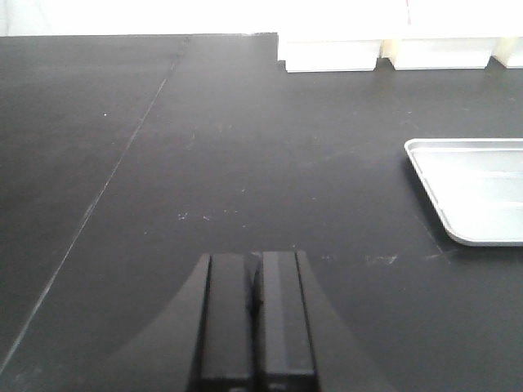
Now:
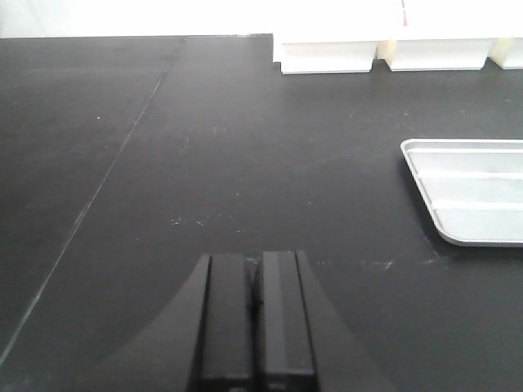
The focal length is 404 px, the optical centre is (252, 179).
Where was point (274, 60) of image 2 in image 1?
[279, 58]
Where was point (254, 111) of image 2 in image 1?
[259, 109]
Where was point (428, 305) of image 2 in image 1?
[433, 300]
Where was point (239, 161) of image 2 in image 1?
[245, 157]
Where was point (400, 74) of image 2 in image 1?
[404, 73]
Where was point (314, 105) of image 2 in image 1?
[318, 103]
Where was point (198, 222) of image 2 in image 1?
[204, 217]
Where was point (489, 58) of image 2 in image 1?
[492, 57]
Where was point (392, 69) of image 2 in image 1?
[396, 67]
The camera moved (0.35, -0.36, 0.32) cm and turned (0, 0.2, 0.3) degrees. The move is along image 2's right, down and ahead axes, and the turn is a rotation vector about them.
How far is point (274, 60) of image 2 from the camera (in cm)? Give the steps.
Match in image 1: (279, 58)
Lens distortion: small
Without the rotation = (279, 58) rotated by (0, -0.2, -0.3) degrees = (277, 58)
Disparity in x = 277 − 274 = 3 px, too small to triangulate
Depth by eye ≈ 63.4 cm
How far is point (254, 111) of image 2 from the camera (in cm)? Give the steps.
Match in image 1: (259, 109)
Lens distortion: small
Without the rotation = (259, 109) rotated by (0, -0.2, -0.3) degrees = (257, 109)
Disparity in x = 257 − 254 = 3 px, too small to triangulate
Depth by eye ≈ 49.4 cm
